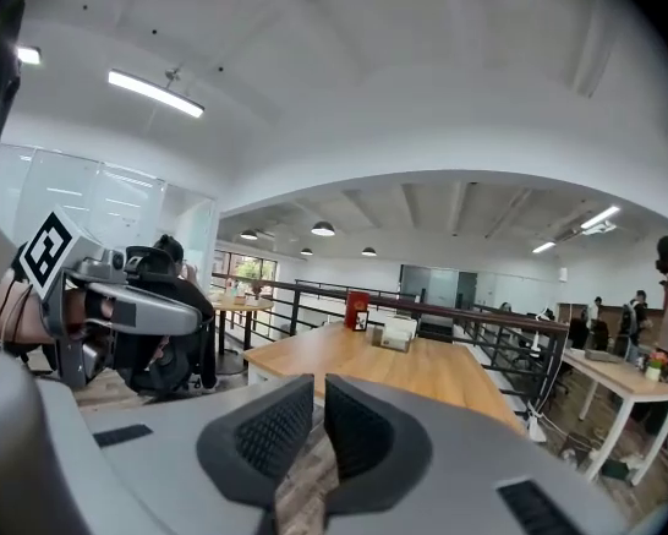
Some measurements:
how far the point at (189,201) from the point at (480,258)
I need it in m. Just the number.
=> 8.654
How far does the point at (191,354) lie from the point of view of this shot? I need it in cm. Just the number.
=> 102.0
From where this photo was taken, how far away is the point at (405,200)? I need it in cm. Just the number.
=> 518.3
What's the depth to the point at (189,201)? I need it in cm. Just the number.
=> 305.6
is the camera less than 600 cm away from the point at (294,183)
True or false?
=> True
